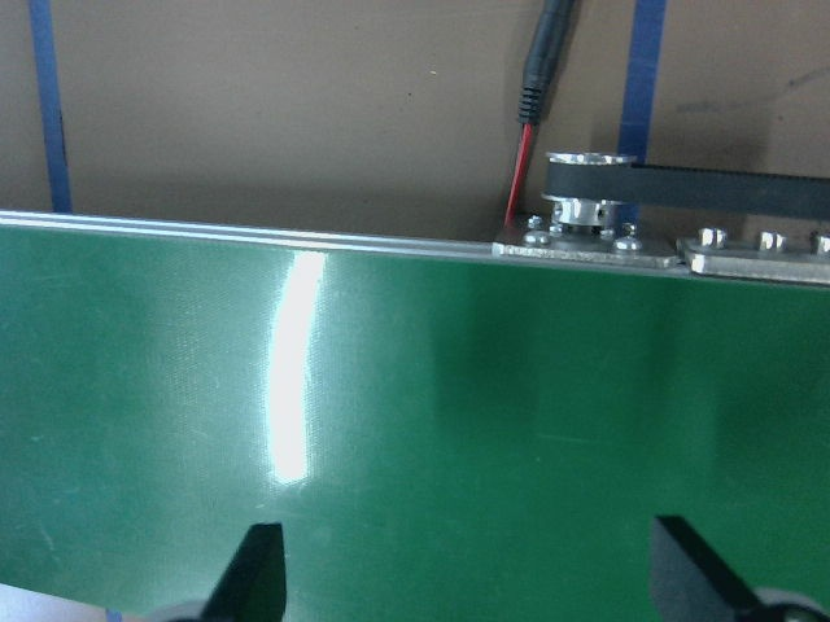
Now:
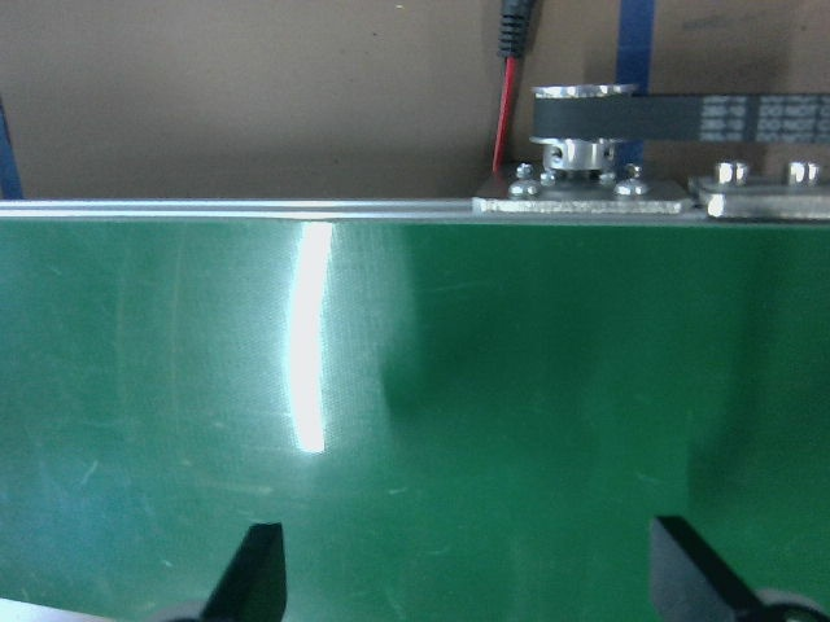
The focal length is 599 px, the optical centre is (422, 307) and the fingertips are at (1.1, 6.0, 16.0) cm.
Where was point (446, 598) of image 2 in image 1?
[433, 598]
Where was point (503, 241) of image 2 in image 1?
[515, 281]
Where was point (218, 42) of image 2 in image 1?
[267, 90]
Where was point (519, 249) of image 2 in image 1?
[529, 288]
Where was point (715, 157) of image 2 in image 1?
[700, 222]
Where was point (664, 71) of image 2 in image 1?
[660, 145]
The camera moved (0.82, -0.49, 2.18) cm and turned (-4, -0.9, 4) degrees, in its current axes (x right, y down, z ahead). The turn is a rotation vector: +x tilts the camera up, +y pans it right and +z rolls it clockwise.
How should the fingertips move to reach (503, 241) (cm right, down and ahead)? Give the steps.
Match in image 1: (515, 281)
Lens distortion: small
Corrected for the turn = (515, 281) rotated by (4, 0.9, -4) degrees = (522, 232)
Shift in x = 522 − 503 = 19 px
Pixels from centre = 522 − 422 = 100 px
Depth = (focal length × move right − pixels from centre × move ahead) / shift = (599 × 0.82 − 100 × 2.18) / 19 = (491.18 − 218) / 19 = 273.18 / 19 = 14.4 cm
Right of the camera = (x − centre x) × depth / focal length = (503 − 422) × 14.4 / 599 = 1.9 cm
Down from the camera = (y − centre y) × depth / focal length = (241 − 307) × 14.4 / 599 = -1.6 cm
From the fingertips = (right, down, depth) − fingertips = (1.9, -1.6, 14.4) − (1.1, 6.0, 16.0) = (0.8, -7.6, -1.6) cm
Between the fingers? no
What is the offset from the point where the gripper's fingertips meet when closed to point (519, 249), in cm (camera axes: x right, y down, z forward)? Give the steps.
Match in image 1: (529, 288)
Lens distortion: small
Corrected for the turn = (529, 288) rotated by (4, 0.9, -4) degrees = (536, 238)
Shift in x = 536 − 519 = 17 px
Pixels from centre = 536 − 422 = 114 px
Depth = (focal length × move right − pixels from centre × move ahead) / shift = (599 × 0.82 − 114 × 2.18) / 17 = (491.18 − 248.52) / 17 = 242.66 / 17 = 14.3 cm
Right of the camera = (x − centre x) × depth / focal length = (519 − 422) × 14.3 / 599 = 2.3 cm
Down from the camera = (y − centre y) × depth / focal length = (249 − 307) × 14.3 / 599 = -1.4 cm
From the fingertips = (right, down, depth) − fingertips = (2.3, -1.4, 14.3) − (1.1, 6.0, 16.0) = (1.2, -7.4, -1.7) cm
Between the fingers? no
